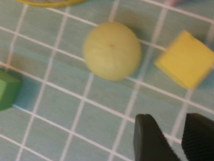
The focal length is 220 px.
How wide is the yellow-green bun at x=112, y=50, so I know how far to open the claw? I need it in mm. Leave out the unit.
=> 58
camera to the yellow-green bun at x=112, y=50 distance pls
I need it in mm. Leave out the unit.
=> 200
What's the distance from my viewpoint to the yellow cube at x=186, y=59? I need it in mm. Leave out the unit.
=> 189
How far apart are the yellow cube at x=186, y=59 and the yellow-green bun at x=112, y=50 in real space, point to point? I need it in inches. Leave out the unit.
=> 2.5
